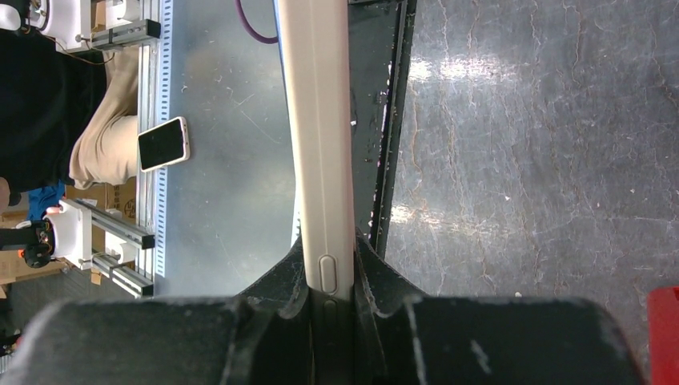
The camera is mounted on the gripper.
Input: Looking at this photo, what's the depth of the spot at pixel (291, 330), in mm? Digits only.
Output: 57
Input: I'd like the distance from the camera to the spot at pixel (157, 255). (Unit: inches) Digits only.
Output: 28.8
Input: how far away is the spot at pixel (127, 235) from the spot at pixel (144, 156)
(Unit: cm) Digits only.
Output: 18.5
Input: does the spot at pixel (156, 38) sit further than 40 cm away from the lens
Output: yes
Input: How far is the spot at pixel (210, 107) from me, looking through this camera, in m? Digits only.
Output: 0.593
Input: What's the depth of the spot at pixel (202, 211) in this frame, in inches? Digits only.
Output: 24.7
